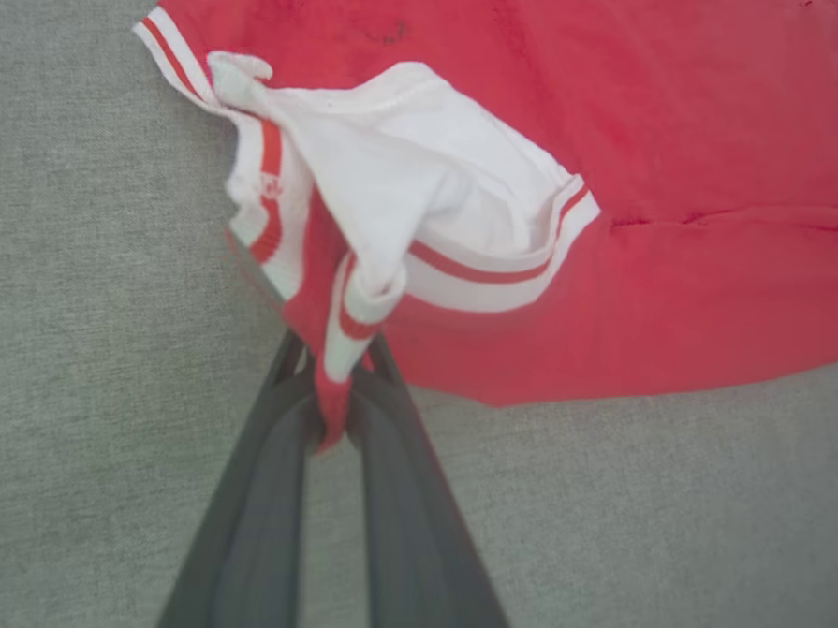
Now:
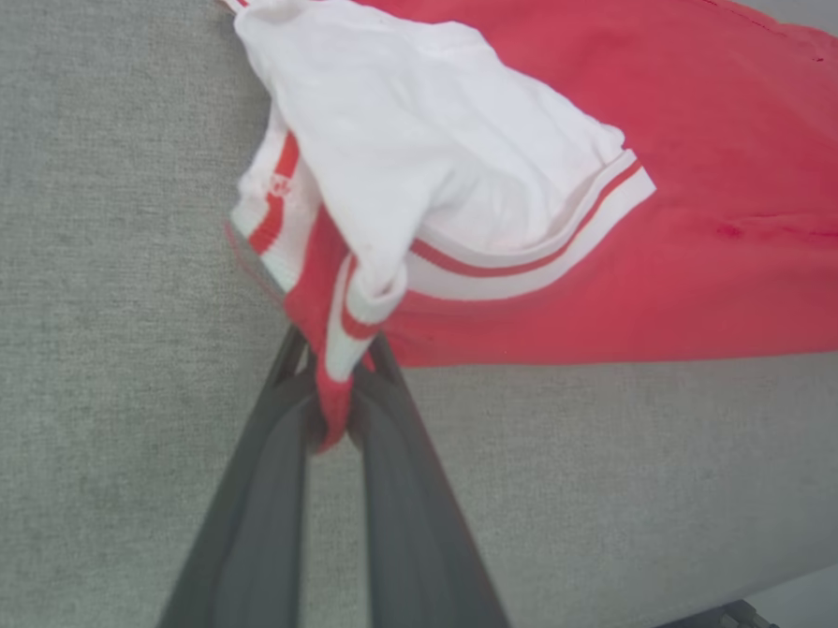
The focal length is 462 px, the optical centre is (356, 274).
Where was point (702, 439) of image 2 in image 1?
[742, 604]
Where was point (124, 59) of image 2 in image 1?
[31, 310]
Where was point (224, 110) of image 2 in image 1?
[160, 354]
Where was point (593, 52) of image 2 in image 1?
[594, 170]
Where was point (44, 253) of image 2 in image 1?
out of view
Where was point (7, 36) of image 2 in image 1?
out of view
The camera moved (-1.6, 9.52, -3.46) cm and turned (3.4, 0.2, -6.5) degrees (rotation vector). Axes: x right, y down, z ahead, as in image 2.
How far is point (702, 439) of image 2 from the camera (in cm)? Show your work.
In image 1: (742, 604)
Lens distortion: too large to triangulate
Depth ~ 21.6 cm
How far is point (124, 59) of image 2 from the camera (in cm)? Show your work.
In image 1: (31, 310)
Lens distortion: small
Corrected for the turn = (31, 310) rotated by (-3.4, -0.2, 6.5) degrees = (24, 300)
Shift in y = 300 - 59 = 241 px
Pixels from centre = 300 - 274 = 26 px
Depth = (focal length * move down - pixels from centre * move ahead) / shift = (462 * 9.52 - 26 * (-3.46)) / 241 = (4398.24 - (-89.96)) / 241 = 4488.2 / 241 = 18.6 cm
